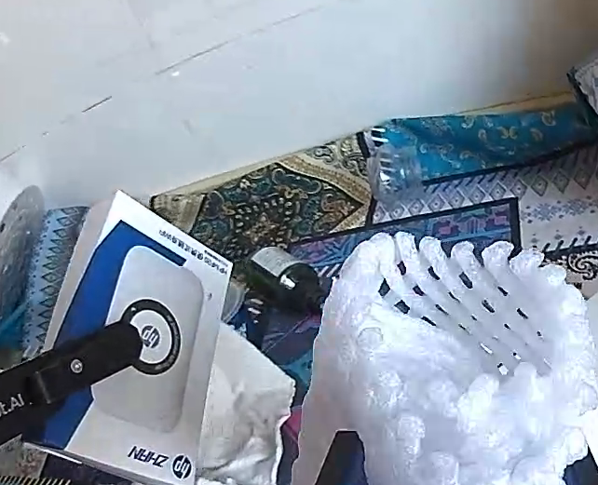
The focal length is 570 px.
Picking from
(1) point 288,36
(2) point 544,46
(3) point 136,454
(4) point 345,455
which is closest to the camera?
(4) point 345,455

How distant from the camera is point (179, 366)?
259 mm

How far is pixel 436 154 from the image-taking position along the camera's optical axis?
485 mm

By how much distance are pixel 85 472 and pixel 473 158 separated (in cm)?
42.3

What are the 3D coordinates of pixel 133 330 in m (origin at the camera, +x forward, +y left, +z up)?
(0.237, 0.072, -0.035)

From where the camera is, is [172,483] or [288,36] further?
[288,36]

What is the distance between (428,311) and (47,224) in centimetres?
61.7

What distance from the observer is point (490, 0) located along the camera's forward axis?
0.403 metres

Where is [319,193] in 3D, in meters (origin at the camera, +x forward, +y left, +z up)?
(0.546, -0.019, 0.047)

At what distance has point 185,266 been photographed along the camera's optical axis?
0.279 meters

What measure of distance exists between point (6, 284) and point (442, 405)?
627 mm

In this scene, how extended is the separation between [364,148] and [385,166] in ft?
0.083

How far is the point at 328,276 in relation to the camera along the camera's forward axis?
1.512 ft

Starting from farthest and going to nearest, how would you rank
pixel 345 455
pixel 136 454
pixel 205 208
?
pixel 205 208 > pixel 136 454 > pixel 345 455

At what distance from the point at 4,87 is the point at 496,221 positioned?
545mm

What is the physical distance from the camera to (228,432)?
0.364 m

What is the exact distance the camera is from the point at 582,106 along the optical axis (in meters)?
0.381

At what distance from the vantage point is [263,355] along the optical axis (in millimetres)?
395

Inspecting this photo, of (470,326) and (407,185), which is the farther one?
(407,185)

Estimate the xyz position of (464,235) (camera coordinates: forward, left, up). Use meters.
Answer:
(0.425, -0.125, 0.006)

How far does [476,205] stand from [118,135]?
0.377 m

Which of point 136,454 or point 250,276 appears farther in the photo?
point 250,276

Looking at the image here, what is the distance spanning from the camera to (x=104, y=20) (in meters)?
0.503
